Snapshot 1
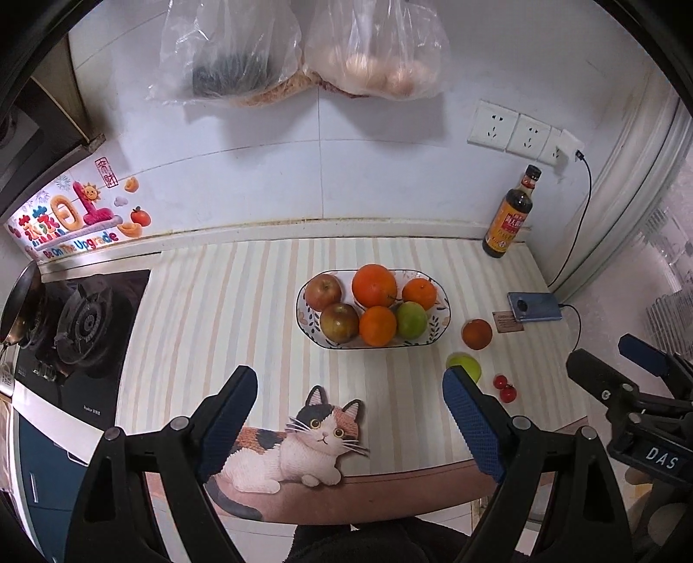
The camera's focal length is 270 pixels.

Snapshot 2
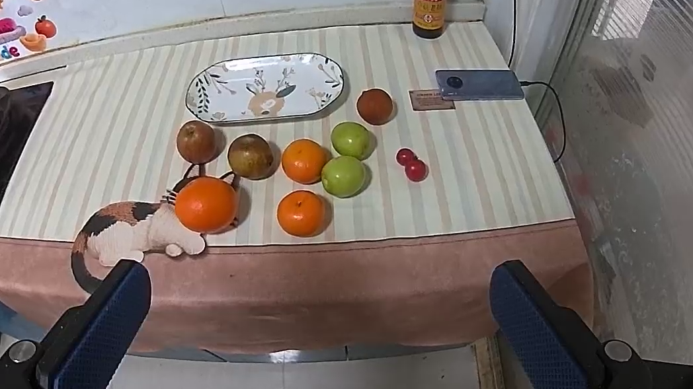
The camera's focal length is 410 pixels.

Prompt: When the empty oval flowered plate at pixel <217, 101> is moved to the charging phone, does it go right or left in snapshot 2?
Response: Right.

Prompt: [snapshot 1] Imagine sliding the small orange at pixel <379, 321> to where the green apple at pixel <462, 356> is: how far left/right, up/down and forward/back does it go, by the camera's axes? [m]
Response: 0.144 m to the right; 0.062 m down; 0.005 m forward.

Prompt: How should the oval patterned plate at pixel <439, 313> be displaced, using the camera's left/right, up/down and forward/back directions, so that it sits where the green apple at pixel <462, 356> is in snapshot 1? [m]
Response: 0.024 m to the right; 0.068 m down; 0.065 m back.

